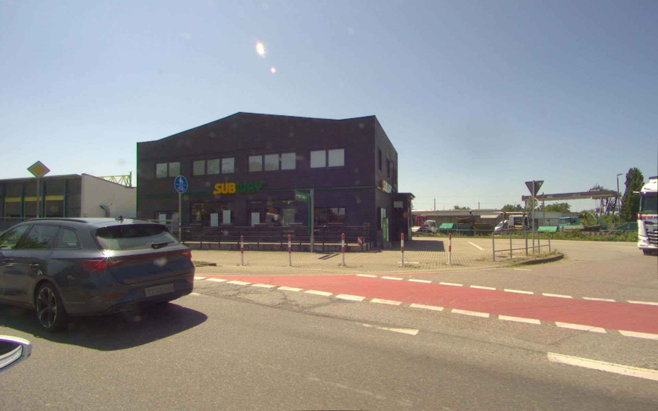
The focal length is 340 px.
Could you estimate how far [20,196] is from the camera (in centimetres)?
3592

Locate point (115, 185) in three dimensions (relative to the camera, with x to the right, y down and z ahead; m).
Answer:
(-22.82, -2.70, 35.88)

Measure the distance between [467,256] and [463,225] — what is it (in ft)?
108

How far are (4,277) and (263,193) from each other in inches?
667

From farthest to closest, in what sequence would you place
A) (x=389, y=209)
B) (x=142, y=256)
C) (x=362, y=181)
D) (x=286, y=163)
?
1. (x=389, y=209)
2. (x=286, y=163)
3. (x=362, y=181)
4. (x=142, y=256)

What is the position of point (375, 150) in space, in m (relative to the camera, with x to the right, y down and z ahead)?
(2.64, -3.40, 19.33)

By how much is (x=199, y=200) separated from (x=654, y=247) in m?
26.3

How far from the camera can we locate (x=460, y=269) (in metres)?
10.7

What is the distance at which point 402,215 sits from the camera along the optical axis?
86.2ft

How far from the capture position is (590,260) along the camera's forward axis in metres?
14.6

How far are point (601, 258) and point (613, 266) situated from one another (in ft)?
14.0

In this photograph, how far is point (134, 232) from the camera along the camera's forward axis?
4709 mm

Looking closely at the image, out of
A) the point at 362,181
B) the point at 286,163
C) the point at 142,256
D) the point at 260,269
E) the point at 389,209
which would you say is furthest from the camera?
the point at 389,209

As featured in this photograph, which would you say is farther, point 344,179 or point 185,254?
point 344,179

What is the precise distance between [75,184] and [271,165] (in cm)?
2492

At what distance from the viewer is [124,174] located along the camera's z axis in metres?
37.9

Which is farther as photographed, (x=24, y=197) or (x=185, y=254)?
(x=24, y=197)

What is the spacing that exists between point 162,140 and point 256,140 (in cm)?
796

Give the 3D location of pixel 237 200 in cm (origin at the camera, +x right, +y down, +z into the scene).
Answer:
(-607, -74, 2226)

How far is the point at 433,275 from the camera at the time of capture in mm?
9102

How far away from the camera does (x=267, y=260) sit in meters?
13.7

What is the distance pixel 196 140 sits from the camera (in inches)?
923

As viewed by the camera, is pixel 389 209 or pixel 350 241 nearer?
pixel 350 241
